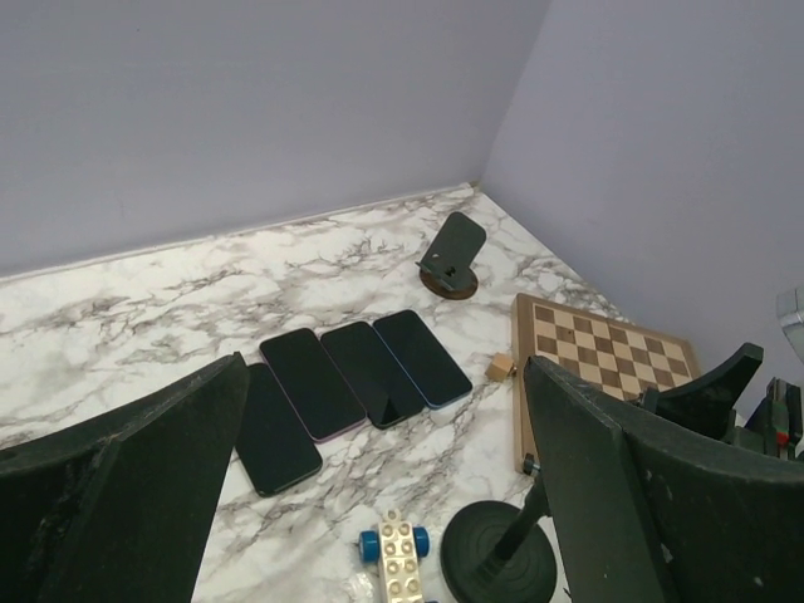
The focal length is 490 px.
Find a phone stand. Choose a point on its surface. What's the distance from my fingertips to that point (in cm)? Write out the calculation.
Where the fingertips would meet: at (384, 369), depth ≈ 14.9 cm
Phone stand: at (445, 273), depth ≈ 71.7 cm
Ahead = object depth − fingertip depth = 71.7 − 14.9 = 56.8 cm
Right of the fingertips ≈ 6.4 cm
Down from the fingertips ≈ -6.9 cm
Total distance = √(ahead² + right² + down²) = √(56.8² + 6.4² + (-6.9)²) = 57.6 cm
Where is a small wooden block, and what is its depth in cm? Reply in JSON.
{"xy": [500, 367], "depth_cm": 62.9}
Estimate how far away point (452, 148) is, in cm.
91.1
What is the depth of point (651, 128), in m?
0.741
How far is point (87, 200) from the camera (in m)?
0.573
